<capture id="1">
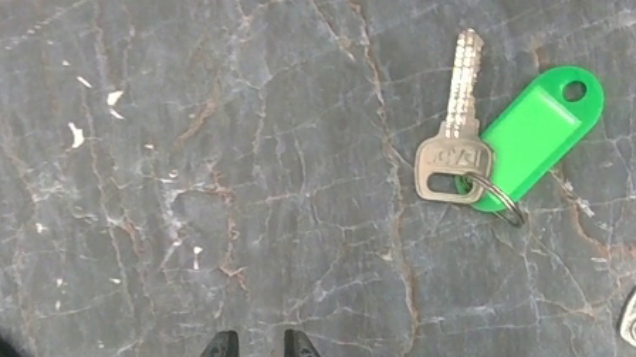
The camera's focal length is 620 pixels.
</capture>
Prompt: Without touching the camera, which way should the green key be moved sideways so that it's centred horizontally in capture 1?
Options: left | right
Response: left

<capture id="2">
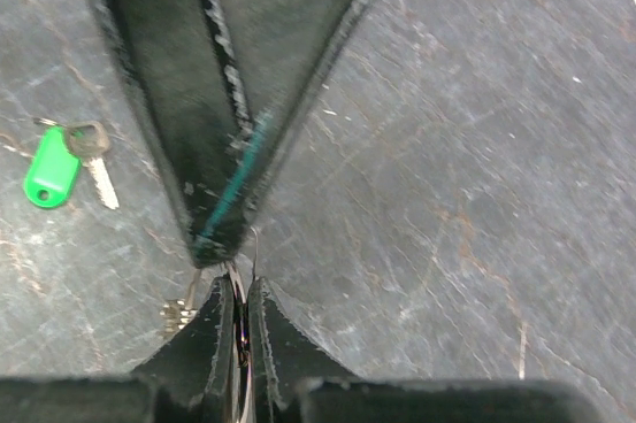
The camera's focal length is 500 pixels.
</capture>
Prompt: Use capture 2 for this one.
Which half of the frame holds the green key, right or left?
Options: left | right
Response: left

